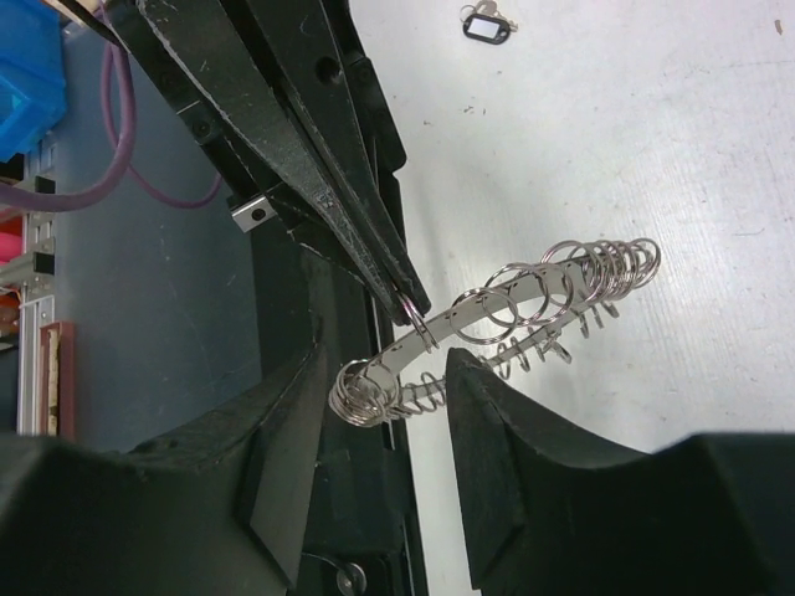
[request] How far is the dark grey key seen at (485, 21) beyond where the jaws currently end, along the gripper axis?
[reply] About 41.4 centimeters
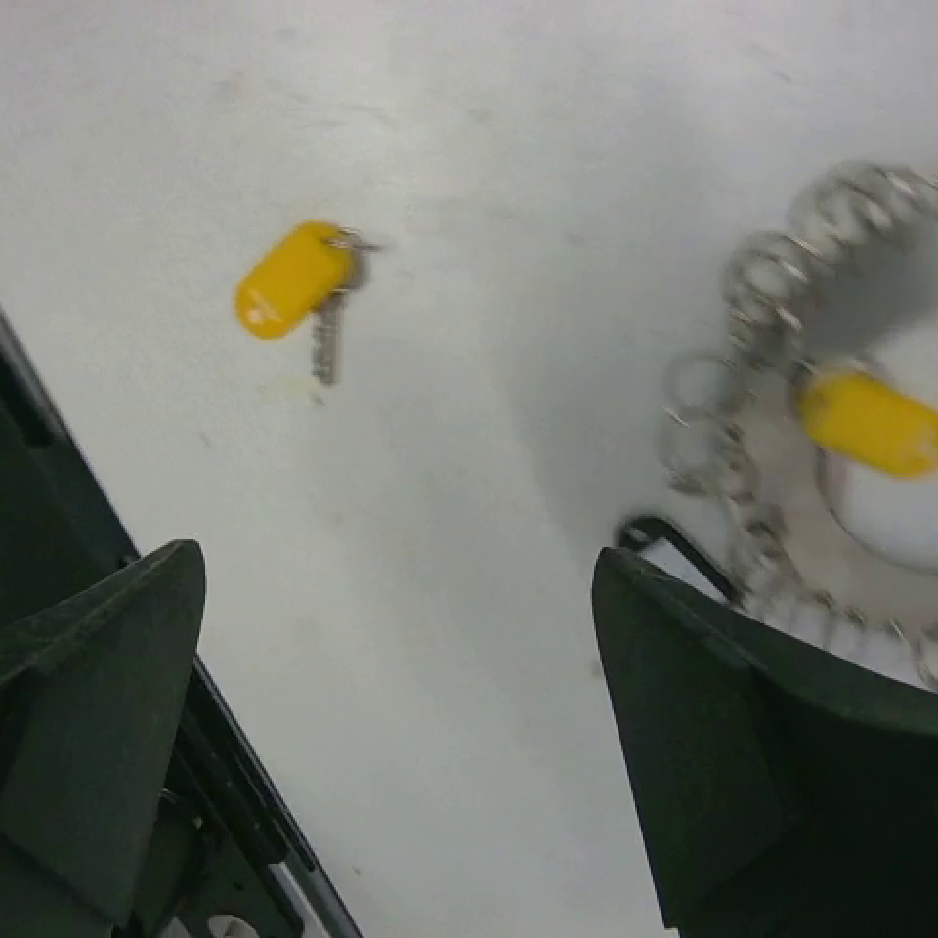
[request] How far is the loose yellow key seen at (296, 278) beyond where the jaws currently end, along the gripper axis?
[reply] About 12.3 centimeters
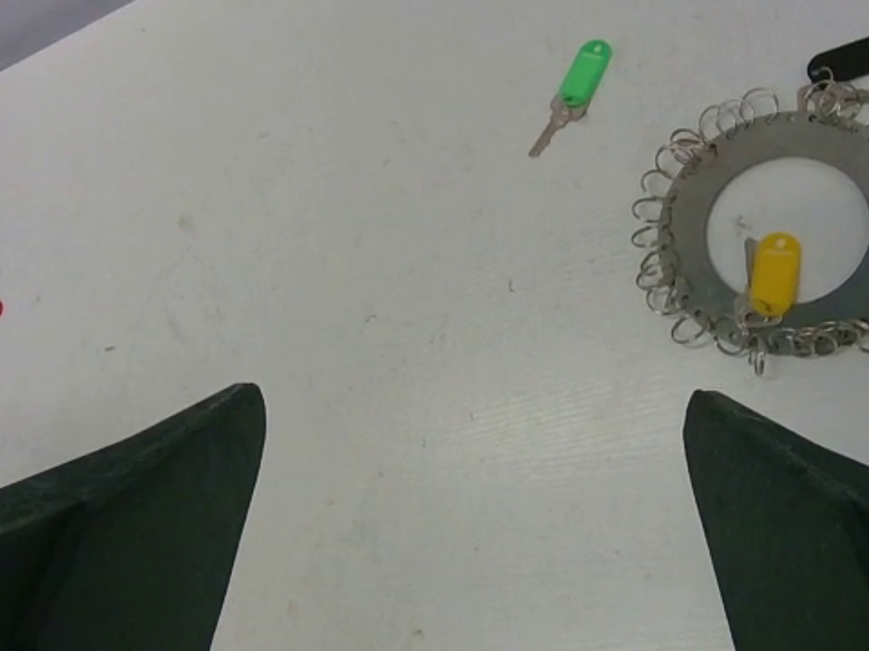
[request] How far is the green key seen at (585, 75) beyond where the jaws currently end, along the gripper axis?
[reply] About 33.5 centimeters
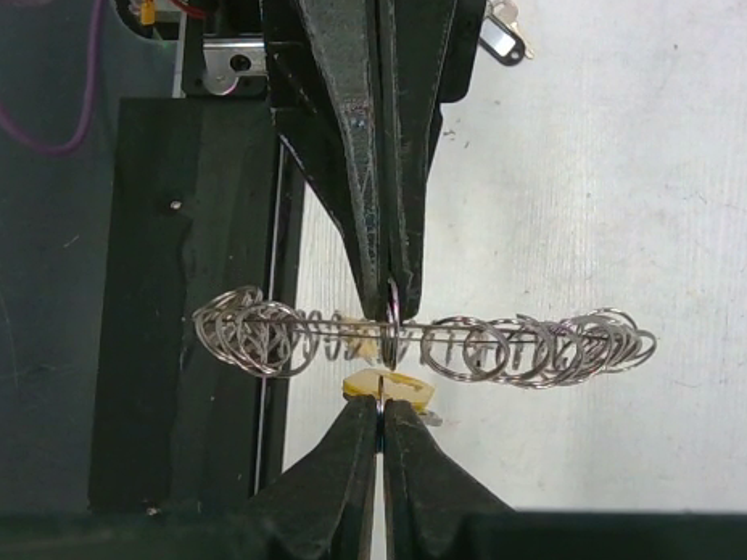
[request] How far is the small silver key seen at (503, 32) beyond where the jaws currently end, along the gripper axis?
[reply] About 39.4 centimeters
